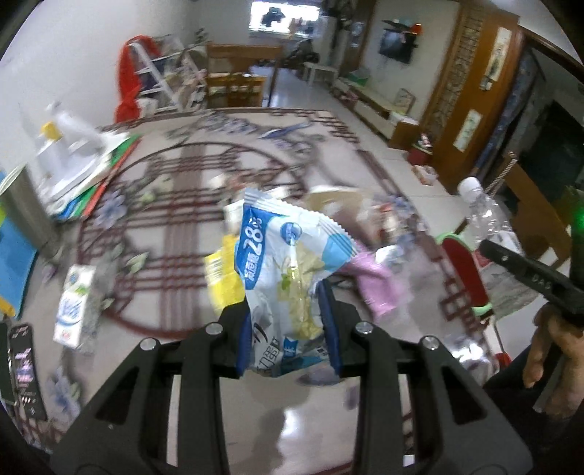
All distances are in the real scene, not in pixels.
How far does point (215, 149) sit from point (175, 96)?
86.5cm

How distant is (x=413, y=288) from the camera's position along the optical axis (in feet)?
0.994

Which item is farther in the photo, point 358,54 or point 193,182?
point 358,54

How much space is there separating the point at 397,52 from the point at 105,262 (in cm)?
358.4

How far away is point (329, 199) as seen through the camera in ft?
0.665

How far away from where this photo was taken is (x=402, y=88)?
2317 mm

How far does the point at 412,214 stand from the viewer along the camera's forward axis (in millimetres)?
419

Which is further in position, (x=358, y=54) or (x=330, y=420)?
(x=358, y=54)

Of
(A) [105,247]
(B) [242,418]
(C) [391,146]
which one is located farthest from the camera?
(C) [391,146]

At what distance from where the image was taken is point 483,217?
0.590ft

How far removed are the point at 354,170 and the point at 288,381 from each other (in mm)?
438

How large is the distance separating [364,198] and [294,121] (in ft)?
1.707

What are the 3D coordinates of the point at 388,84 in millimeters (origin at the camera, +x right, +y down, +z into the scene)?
(1434, -2110, 2568)

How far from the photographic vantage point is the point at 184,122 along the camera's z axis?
1.784 feet

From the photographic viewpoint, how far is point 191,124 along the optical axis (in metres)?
0.539

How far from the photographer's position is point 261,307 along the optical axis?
0.094 meters

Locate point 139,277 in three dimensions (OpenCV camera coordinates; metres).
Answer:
(-0.203, 0.065, 0.250)
